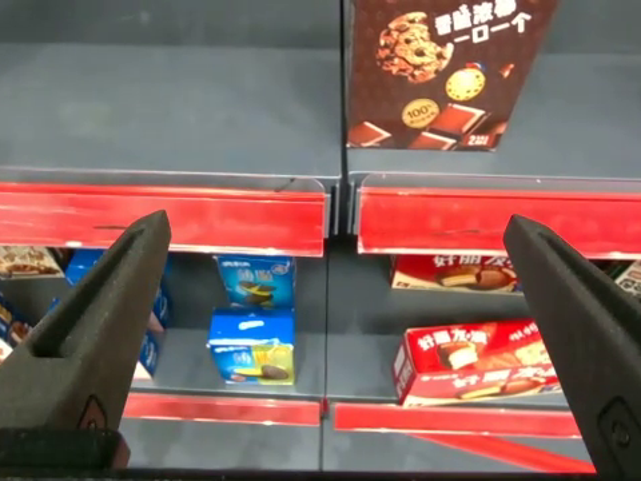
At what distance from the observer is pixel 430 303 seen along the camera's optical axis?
68.8cm

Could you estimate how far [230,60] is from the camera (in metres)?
0.332

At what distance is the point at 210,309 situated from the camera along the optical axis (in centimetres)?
67.1

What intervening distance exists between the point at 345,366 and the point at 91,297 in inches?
22.73

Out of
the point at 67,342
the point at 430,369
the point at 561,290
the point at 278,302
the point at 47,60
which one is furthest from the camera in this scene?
the point at 278,302

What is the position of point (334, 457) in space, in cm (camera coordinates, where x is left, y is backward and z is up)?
(-2.3, -72.3, -36.0)

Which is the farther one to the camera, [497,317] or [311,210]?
[497,317]

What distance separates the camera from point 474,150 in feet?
0.889

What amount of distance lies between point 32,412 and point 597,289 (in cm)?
10.9

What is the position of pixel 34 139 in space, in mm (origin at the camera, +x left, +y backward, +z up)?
(185, -275, 65)

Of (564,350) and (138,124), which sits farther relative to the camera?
(138,124)

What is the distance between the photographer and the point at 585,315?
3.59 inches

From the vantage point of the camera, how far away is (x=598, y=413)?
0.284 feet

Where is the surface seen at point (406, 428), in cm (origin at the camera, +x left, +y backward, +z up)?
(-12.1, -61.7, -26.4)

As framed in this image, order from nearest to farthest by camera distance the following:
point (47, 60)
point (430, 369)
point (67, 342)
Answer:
point (67, 342)
point (47, 60)
point (430, 369)

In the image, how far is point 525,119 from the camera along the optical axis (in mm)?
294

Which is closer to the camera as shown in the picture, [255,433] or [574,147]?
[574,147]

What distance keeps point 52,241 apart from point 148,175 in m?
0.077

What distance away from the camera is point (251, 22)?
367 millimetres

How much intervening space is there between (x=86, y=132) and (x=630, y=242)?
1.148 feet

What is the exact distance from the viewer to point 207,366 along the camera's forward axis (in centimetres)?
61.9

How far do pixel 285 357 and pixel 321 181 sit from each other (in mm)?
336

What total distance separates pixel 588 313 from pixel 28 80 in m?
0.376
